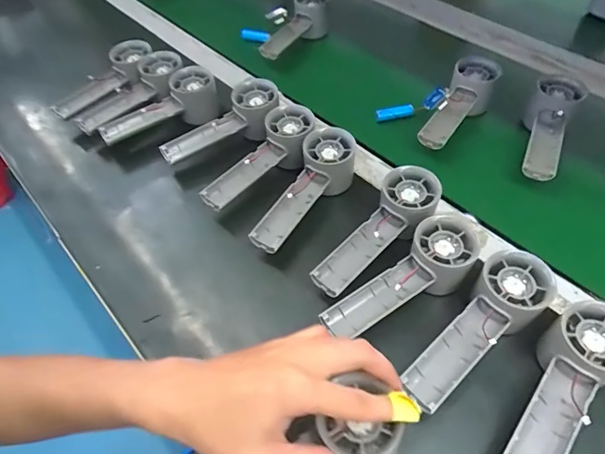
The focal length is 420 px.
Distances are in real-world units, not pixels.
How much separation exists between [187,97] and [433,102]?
0.308 m

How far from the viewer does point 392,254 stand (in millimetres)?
400

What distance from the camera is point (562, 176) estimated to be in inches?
20.27

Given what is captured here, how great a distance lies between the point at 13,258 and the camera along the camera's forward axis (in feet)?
4.156

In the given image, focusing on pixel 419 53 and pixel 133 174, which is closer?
pixel 133 174

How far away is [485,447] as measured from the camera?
33.5 cm

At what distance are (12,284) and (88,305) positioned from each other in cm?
22.3

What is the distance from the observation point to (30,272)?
1.268m

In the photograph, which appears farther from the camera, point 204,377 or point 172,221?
point 172,221

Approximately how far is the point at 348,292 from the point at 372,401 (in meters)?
0.131

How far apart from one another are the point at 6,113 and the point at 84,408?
54.7cm

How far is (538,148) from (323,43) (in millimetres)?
383

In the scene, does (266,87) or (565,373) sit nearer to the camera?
(565,373)

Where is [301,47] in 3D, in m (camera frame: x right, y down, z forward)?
(-0.002, -0.281, 0.657)

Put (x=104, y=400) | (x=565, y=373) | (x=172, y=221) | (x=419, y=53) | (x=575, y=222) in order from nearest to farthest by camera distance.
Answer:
(x=104, y=400)
(x=565, y=373)
(x=172, y=221)
(x=575, y=222)
(x=419, y=53)

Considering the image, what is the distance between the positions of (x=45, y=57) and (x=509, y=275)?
0.878m

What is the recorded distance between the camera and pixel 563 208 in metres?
0.527

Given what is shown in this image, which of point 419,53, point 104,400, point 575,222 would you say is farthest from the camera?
point 419,53

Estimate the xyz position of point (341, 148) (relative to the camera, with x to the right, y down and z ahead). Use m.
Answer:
(0.043, -0.087, 0.464)

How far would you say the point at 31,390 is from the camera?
307 millimetres

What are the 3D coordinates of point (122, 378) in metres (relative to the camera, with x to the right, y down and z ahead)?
(-0.123, 0.104, 0.287)

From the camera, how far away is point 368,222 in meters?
0.423

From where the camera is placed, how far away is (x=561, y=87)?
0.512m
